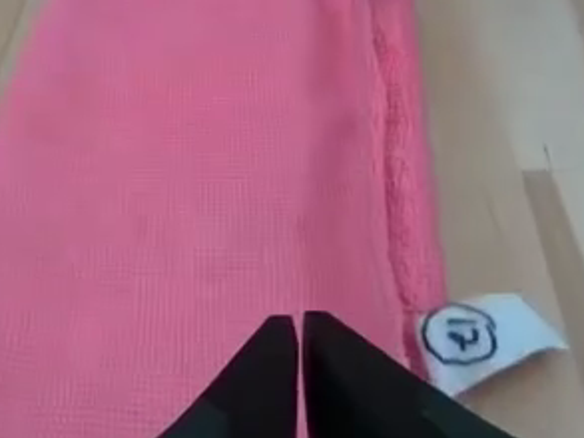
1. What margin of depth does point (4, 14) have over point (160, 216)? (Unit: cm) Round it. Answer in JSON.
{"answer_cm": 7}
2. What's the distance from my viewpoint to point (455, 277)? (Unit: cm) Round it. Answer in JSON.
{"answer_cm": 18}
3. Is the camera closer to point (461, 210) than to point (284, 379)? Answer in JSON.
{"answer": false}
